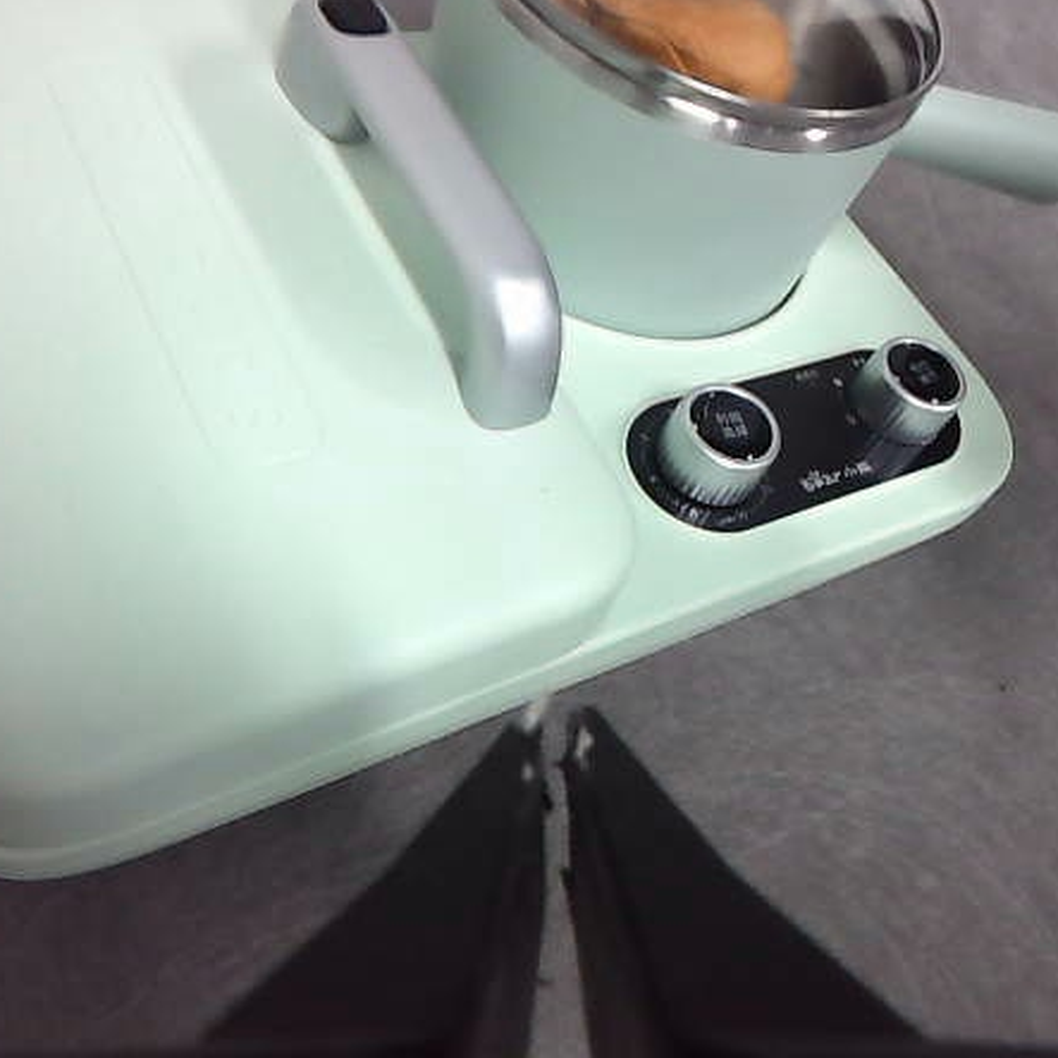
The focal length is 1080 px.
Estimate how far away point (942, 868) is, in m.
0.344
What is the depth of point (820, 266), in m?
0.412
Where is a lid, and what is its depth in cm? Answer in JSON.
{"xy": [755, 29], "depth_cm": 34.3}
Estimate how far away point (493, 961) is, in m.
0.083
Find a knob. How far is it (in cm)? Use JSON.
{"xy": [717, 447], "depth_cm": 32.1}
